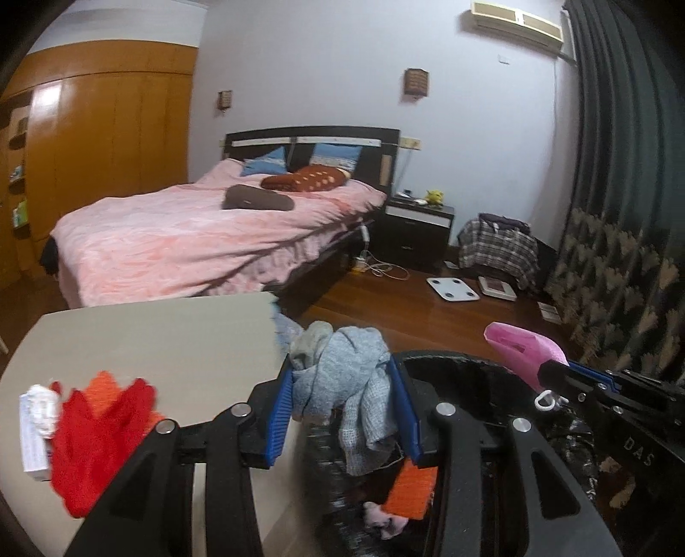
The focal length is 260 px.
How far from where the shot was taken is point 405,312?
1368mm

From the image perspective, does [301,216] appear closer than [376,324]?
Yes

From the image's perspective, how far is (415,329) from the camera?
1.240 m

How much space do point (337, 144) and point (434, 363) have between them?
6.932 ft

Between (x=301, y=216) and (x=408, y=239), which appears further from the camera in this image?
(x=408, y=239)

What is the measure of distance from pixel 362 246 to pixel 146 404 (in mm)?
1638

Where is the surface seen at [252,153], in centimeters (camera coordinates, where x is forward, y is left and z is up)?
(230.7, 91.7, 141.6)

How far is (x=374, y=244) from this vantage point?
1916 mm

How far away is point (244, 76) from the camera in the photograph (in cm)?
201.0

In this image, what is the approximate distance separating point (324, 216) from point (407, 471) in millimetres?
1130

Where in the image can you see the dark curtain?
(621, 150)

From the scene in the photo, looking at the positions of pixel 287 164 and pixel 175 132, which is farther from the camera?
pixel 175 132

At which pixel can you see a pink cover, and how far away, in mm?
(206, 240), 712 mm

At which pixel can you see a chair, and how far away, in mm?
(499,249), 1627 mm

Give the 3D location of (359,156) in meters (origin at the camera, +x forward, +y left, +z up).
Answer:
(1.919, -0.136, 1.093)

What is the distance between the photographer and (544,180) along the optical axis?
1.469 meters

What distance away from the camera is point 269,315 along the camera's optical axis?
1.386 feet

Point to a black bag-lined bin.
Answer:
(463,364)

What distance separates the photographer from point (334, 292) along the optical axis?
1.486m

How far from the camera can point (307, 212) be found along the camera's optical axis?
1.137 m

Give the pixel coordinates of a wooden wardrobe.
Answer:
(107, 137)

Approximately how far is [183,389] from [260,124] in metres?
2.770

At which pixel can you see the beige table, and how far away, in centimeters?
[150, 343], 30.9 centimeters
